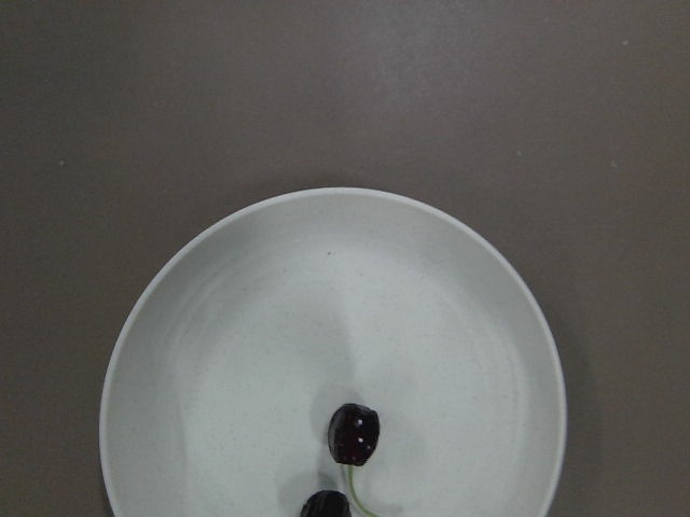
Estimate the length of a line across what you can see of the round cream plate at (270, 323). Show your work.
Physical size: about 19.1 cm
Opposite edges: (112, 352), (556, 352)
Size in pixels = 556 - 112 = 444 px
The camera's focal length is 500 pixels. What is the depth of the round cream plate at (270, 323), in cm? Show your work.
Depth = focal length * physical size / size in pixels = 500 * 19.1 / 444 = 21.5 cm
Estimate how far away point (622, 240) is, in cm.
26.3
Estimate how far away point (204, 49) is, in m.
0.250
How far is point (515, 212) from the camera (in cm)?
25.9
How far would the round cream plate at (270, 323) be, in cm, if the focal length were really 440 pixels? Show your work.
Depth = focal length * physical size / size in pixels = 440 * 19.1 / 444 = 18.9 cm
